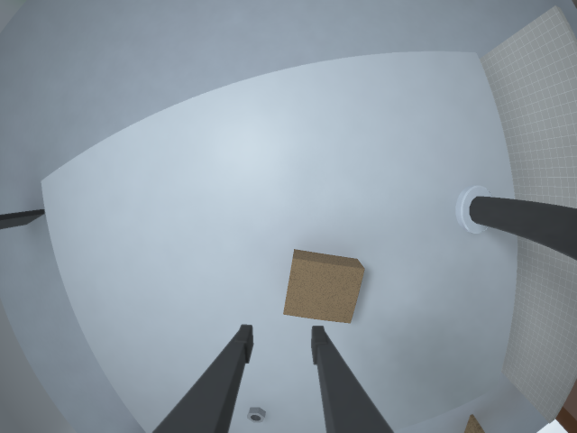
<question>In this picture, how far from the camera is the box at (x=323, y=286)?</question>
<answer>36.0 centimeters</answer>
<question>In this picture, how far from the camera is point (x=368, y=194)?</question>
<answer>39.8 centimeters</answer>
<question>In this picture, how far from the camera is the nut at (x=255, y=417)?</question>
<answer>45.8 centimeters</answer>
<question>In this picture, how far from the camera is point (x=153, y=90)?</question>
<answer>128.1 centimeters</answer>
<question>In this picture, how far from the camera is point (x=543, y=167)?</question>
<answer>31.4 centimeters</answer>
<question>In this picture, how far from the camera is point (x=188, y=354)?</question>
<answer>45.6 centimeters</answer>
